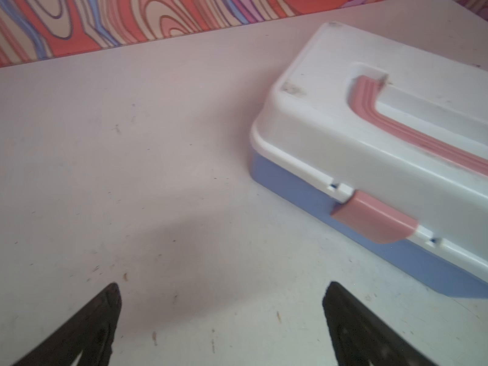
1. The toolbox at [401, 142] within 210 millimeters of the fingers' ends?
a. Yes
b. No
a
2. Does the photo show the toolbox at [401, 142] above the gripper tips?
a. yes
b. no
a
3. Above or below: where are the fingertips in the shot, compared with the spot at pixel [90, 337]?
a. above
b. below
a
